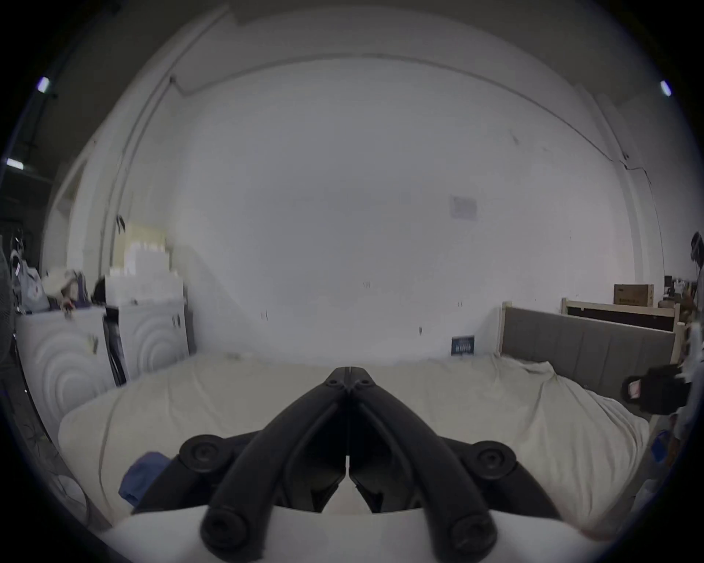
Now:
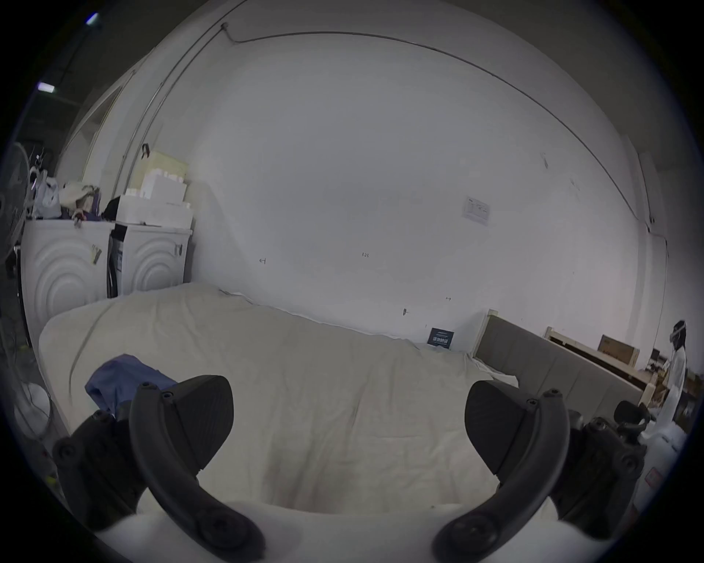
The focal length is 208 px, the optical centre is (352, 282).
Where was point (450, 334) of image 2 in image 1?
[471, 339]
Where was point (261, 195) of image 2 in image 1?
[246, 249]
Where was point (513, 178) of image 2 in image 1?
[488, 165]
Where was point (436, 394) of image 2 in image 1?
[478, 407]
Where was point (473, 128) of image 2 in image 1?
[437, 127]
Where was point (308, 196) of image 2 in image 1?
[294, 239]
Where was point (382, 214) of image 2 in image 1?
[373, 239]
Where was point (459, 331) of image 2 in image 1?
[479, 333]
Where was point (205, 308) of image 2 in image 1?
[218, 379]
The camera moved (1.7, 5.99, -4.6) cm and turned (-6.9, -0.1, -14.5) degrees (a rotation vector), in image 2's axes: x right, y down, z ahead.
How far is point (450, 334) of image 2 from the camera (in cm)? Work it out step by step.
Same point in image 1: (471, 339)
Lens distortion: too large to triangulate
Estimated depth ≈ 132.0 cm
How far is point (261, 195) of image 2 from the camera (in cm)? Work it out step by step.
Same point in image 1: (246, 249)
Lens distortion: too large to triangulate
Estimated depth ≈ 124.0 cm
